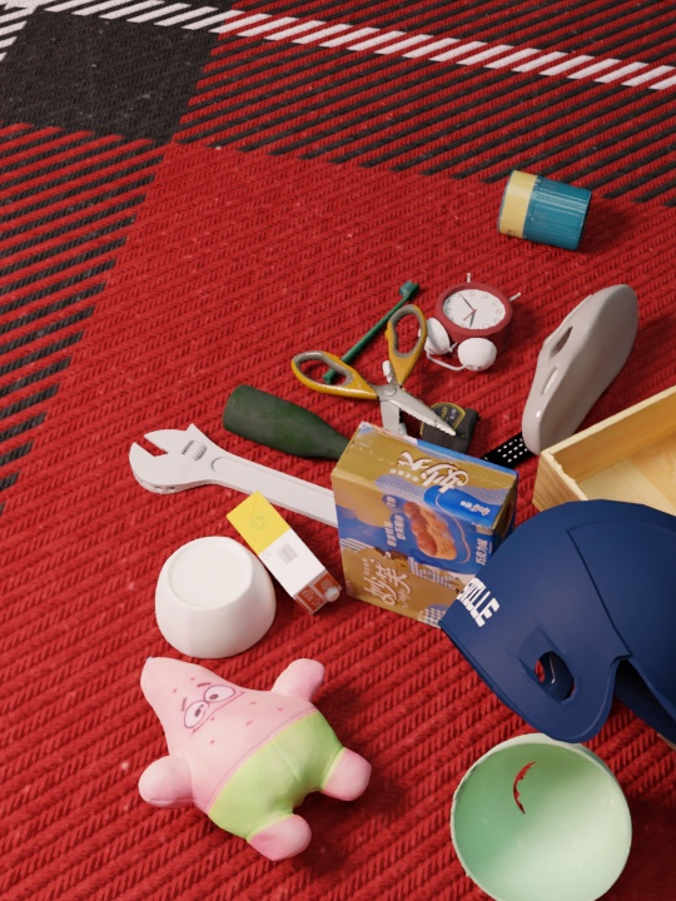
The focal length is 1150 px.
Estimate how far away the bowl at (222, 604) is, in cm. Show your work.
Opposite edges: (214, 535), (214, 658)
Real size parallel to the image plane ≈ 11.8 cm
Apparent size = 658 − 535 = 123 px
Distance from the camera = focal length × real size ÷ apparent size = 1150 × 11.8 ÷ 123 = 110.3 cm
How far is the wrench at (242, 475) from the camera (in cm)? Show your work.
Opposite edges: (129, 454), (332, 492)
Real size parallel to the image plane ≈ 21.7 cm
Apparent size = √((332 − 129)² + (492 − 454)²) = 207 px
Distance from the camera = focal length × real size ÷ apparent size = 1150 × 21.7 ÷ 207 = 120.6 cm
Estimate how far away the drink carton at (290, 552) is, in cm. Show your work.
Opposite edges: (241, 502), (326, 604)
Real size parallel to the image plane ≈ 13.0 cm
Apparent size = √((326 − 241)² + (604 − 502)²) = 133 px
Distance from the camera = focal length × real size ÷ apparent size = 1150 × 13.0 ÷ 133 = 112.4 cm
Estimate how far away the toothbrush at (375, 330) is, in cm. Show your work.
Opposite edges: (416, 282), (327, 382)
Real size parallel to the image plane ≈ 15.8 cm
Apparent size = √((416 − 327)² + (382 − 282)²) = 134 px
Distance from the camera = focal length × real size ÷ apparent size = 1150 × 15.8 ÷ 134 = 135.6 cm
